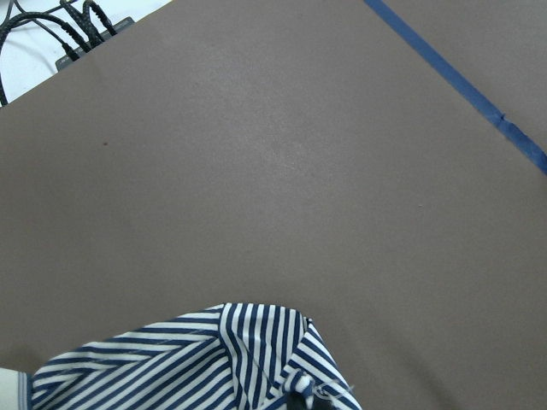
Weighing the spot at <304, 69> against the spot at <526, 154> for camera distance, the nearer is the spot at <526, 154>.
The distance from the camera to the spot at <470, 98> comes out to 257 mm.
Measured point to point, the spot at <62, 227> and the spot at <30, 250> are 25 mm apart.
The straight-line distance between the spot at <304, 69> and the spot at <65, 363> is 237 mm.
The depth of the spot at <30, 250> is 255 mm.
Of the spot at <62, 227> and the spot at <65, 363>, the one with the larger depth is the spot at <62, 227>.
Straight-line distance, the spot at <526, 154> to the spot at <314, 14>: 174 mm.
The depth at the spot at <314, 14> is 292 mm.
